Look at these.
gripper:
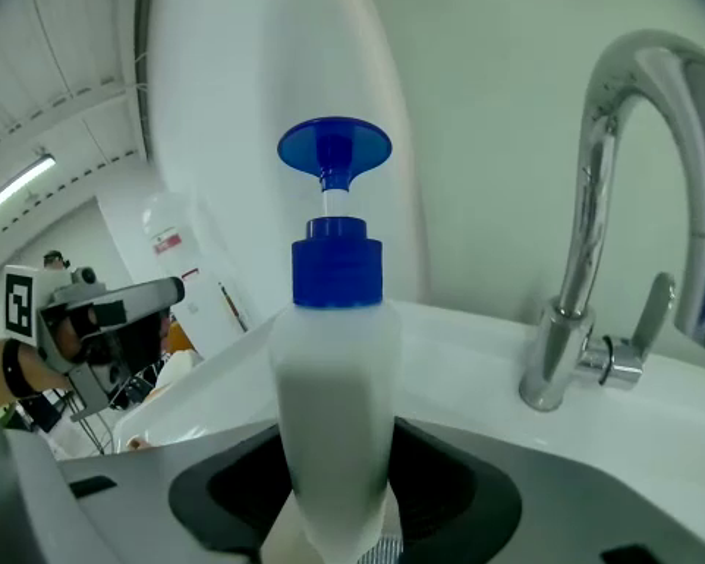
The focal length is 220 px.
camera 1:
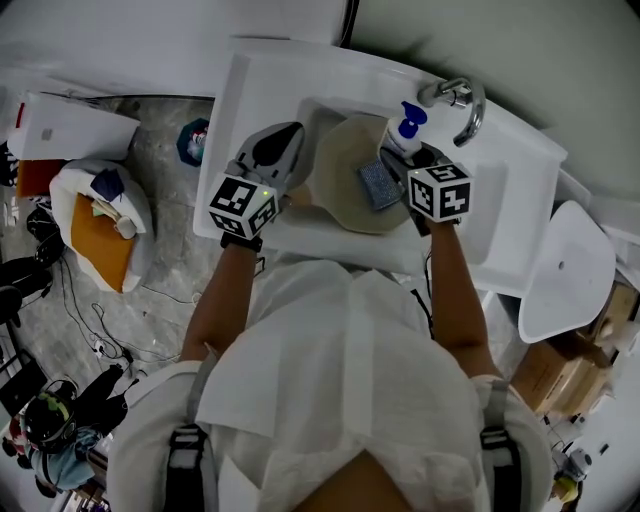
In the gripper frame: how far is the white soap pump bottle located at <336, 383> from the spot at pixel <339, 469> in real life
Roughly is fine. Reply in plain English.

Best guess: 0.04 m.

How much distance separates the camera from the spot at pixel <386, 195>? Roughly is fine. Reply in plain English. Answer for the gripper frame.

Approximately 0.35 m.

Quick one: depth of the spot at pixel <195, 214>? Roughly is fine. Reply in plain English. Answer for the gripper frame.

I'd say 1.16 m.

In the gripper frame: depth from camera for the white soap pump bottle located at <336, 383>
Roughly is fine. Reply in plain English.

Close to 0.05 m.

